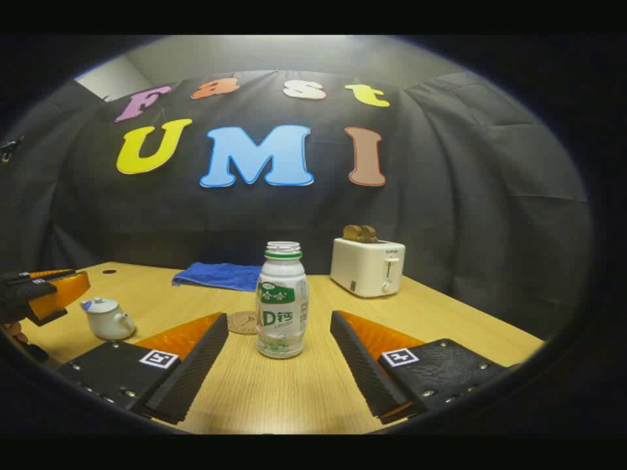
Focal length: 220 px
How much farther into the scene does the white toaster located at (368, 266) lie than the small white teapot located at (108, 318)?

Approximately 0.292 m

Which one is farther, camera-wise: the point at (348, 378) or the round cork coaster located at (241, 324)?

The round cork coaster located at (241, 324)

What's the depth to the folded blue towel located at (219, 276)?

Approximately 0.524 m

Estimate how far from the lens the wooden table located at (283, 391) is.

Approximately 0.163 m

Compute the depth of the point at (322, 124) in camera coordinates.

Approximately 0.687 m

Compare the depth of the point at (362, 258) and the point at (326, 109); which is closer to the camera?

The point at (362, 258)

